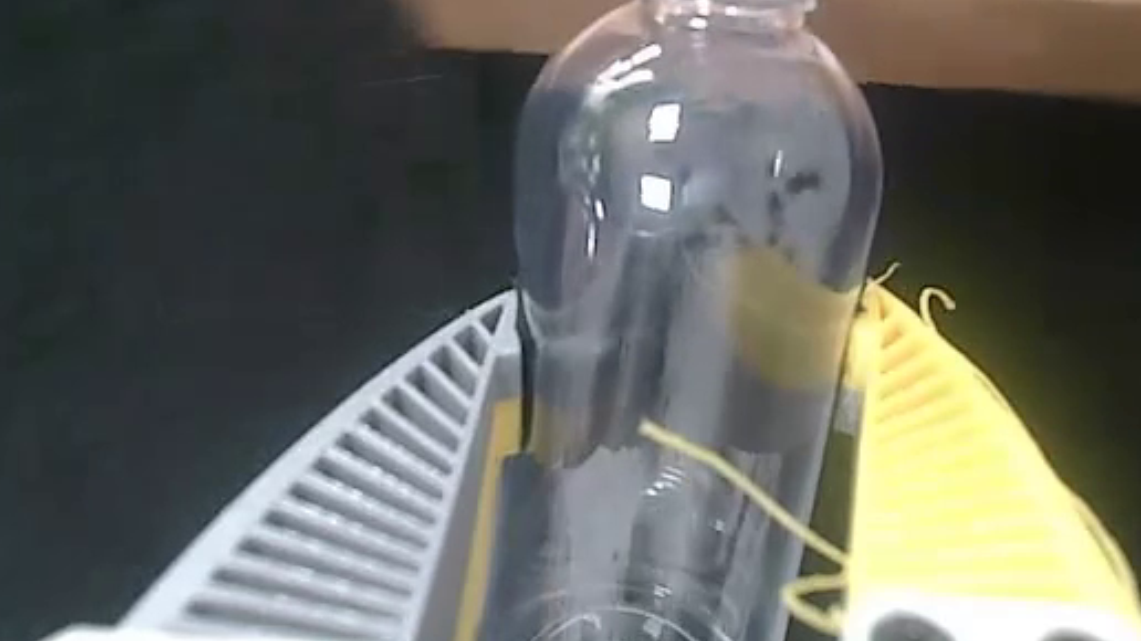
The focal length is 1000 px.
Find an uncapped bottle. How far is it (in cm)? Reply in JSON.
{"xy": [704, 109], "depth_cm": 10.5}
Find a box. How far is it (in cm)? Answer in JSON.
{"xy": [912, 29], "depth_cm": 16.9}
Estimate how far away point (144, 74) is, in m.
0.194
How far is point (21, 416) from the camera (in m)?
0.180
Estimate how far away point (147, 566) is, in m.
0.176
